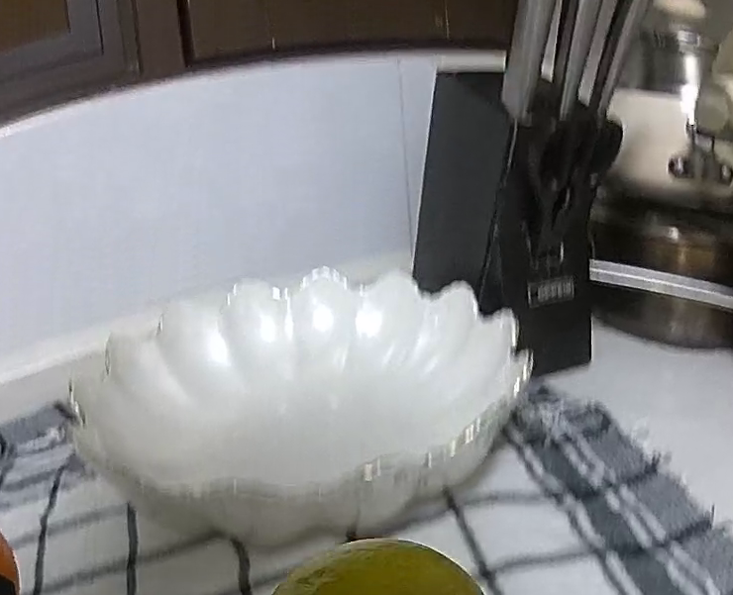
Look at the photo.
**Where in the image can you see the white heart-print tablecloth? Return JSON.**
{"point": null}

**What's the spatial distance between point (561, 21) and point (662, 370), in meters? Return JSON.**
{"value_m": 0.29}

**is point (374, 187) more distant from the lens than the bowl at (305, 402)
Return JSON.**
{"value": true}

